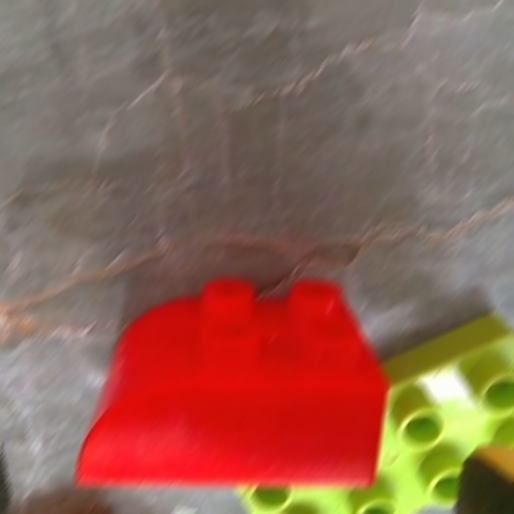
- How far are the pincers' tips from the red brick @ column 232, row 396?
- 0.017 meters
